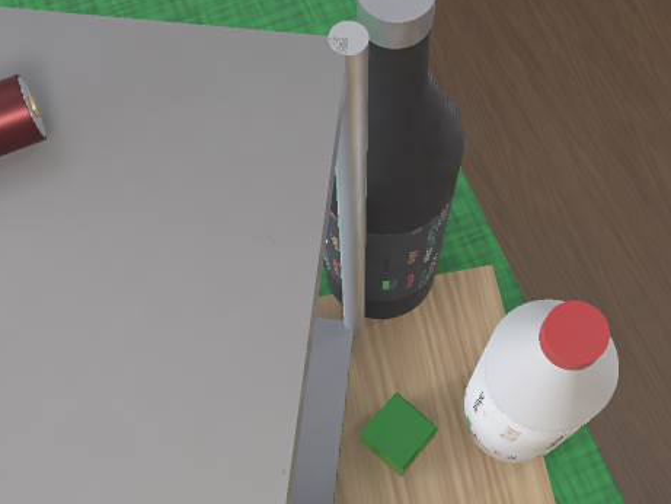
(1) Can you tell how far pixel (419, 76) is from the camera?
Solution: 37.7 cm
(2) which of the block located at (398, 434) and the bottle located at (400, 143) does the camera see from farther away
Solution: The block
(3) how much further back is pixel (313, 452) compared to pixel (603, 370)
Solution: 11.8 cm
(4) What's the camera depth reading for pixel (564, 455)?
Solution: 57.4 cm
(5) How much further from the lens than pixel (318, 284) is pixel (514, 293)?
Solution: 34.1 cm
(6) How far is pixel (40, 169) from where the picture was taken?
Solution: 27.9 cm
